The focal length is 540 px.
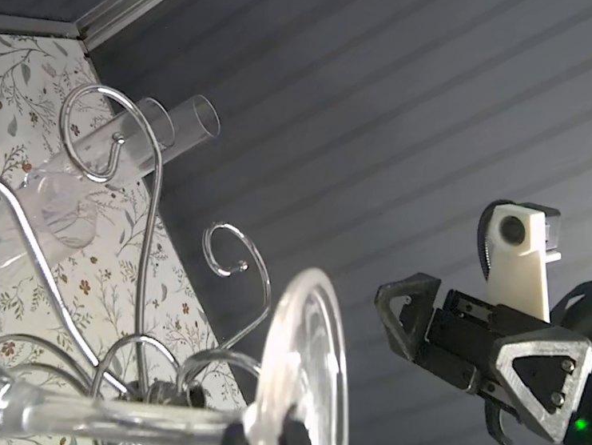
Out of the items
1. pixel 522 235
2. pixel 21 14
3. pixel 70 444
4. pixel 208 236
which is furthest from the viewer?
pixel 208 236

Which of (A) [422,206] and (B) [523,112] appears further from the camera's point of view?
(A) [422,206]

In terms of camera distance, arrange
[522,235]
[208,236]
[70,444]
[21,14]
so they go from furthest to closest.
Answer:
[208,236] > [21,14] > [70,444] > [522,235]

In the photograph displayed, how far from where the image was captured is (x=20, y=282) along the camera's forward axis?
22.22 inches

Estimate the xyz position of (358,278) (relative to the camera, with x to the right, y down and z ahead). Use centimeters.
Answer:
(9.4, 7.6, 86.3)

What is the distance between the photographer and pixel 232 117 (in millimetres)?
852

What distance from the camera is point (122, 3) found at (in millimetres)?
830

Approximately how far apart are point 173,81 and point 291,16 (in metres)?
0.222

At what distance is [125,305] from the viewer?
703 millimetres

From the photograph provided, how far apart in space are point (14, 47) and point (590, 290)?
700 mm

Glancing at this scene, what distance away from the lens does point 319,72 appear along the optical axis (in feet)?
2.621

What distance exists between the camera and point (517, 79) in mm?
736

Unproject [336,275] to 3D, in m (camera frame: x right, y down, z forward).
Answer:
(0.062, 0.072, 0.871)

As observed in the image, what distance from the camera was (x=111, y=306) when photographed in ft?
2.224

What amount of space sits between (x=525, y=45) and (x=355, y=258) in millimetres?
374

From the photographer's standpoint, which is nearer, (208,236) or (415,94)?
(415,94)

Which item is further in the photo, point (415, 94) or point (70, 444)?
point (415, 94)

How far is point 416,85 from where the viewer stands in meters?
0.770

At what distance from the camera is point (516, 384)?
36.0 centimetres

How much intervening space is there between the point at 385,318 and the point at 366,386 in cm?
49.9

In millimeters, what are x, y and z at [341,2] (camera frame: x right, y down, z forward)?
(67, -306, 766)

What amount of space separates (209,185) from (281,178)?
0.413 ft

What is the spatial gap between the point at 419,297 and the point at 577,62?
45.0 cm
